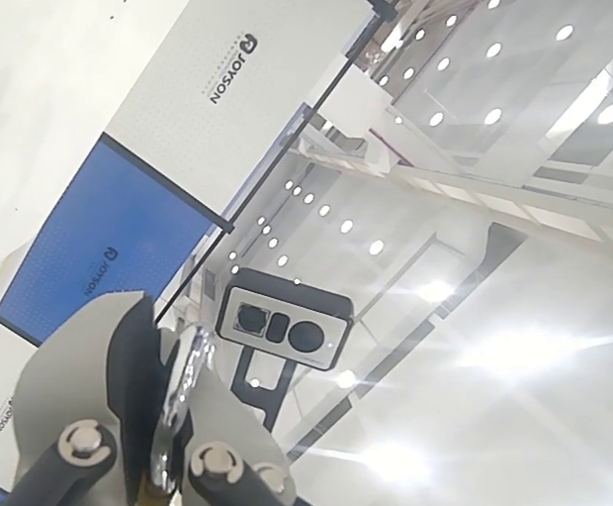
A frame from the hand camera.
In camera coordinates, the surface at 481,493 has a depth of 533 centimeters.
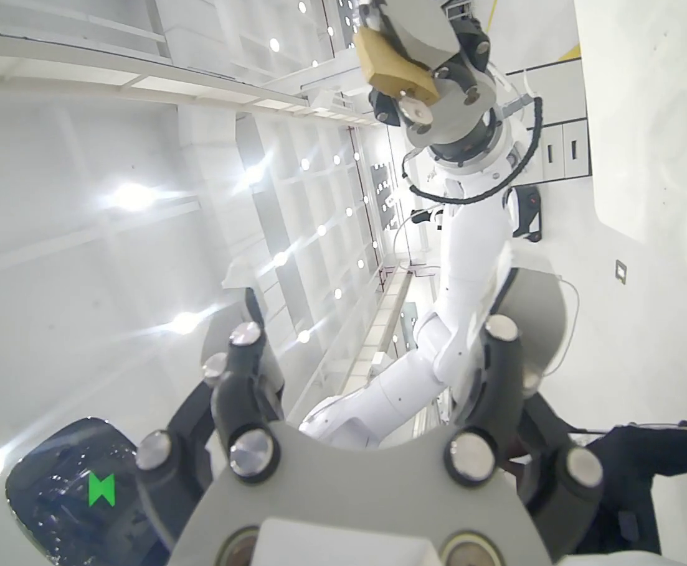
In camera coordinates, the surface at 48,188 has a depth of 201 centimeters.
